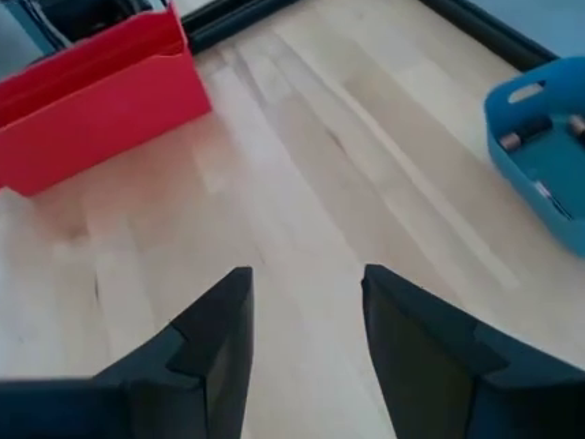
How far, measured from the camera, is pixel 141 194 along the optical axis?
0.49 meters

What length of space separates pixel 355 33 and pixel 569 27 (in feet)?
4.65

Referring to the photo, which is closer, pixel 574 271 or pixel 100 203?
pixel 574 271

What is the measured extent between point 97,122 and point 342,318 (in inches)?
13.49

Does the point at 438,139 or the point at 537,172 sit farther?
the point at 438,139

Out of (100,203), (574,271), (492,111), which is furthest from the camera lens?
(100,203)

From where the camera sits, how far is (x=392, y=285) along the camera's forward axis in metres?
0.10

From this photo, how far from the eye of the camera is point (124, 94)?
18.46 inches

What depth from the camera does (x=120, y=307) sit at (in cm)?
41.6

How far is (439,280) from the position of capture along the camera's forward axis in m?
0.36

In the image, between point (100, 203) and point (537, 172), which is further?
point (100, 203)

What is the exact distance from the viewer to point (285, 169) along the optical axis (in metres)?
0.46

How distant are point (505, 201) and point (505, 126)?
0.223 feet

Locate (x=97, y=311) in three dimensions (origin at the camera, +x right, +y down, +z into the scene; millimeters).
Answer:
(-189, 89, 421)

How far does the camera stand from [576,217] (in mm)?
356

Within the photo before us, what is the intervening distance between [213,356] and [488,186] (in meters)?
0.38

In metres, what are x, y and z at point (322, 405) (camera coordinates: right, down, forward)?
(0.021, 0.136, 0.328)

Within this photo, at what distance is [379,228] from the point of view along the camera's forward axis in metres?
0.40

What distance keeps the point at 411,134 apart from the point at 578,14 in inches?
62.64

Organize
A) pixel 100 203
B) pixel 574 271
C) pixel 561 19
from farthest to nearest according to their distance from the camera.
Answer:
pixel 561 19 → pixel 100 203 → pixel 574 271

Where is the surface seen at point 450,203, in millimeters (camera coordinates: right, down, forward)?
(136, -14, 391)

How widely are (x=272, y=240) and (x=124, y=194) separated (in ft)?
0.65

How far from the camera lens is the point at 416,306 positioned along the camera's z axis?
8.4cm
